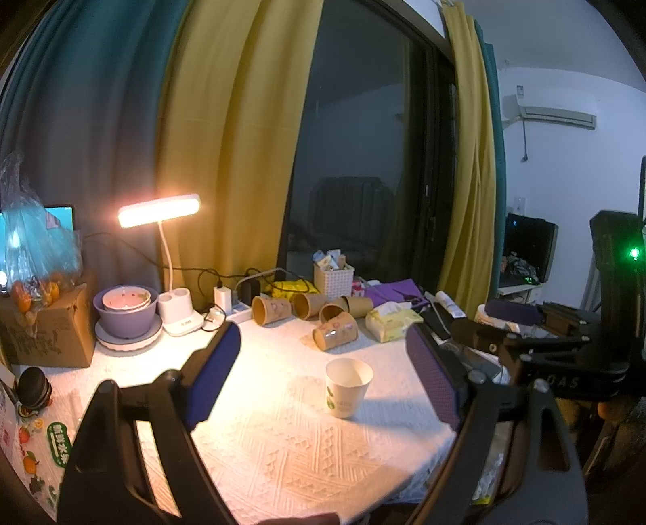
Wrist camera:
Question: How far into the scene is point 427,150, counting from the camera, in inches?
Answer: Approximately 43.4 in

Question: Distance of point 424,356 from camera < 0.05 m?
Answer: No

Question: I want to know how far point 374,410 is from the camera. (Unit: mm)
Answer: Approximately 352 mm

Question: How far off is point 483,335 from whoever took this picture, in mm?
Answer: Approximately 131 mm

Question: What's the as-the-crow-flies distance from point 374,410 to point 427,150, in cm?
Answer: Approximately 120.9 cm

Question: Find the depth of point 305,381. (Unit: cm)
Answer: Approximately 41.7 cm

